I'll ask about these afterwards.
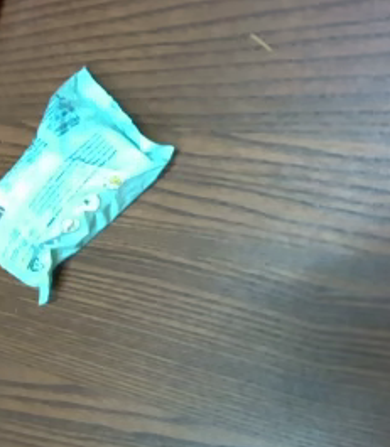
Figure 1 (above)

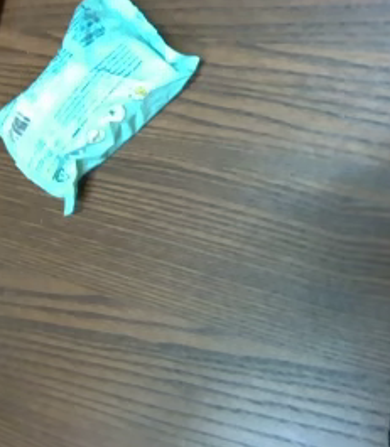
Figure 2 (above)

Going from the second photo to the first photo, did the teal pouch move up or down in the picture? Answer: down
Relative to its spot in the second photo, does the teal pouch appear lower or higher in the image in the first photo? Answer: lower
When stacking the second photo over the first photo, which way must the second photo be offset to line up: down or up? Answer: down
